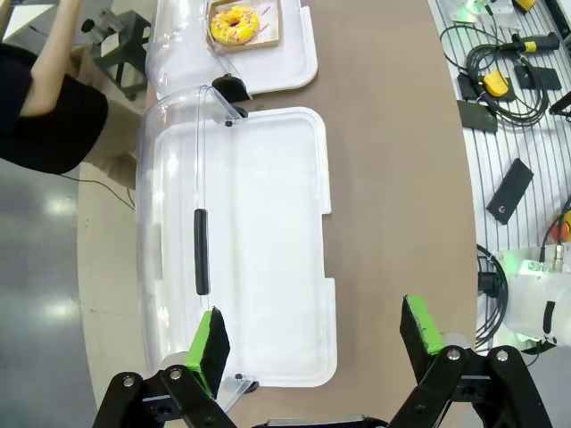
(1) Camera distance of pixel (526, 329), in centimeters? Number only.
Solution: 48.6
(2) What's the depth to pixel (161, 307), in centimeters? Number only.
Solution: 37.3
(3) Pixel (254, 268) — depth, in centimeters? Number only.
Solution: 52.1
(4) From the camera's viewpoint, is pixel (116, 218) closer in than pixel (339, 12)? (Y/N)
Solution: N
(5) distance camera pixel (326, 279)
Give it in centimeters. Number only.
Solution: 48.7
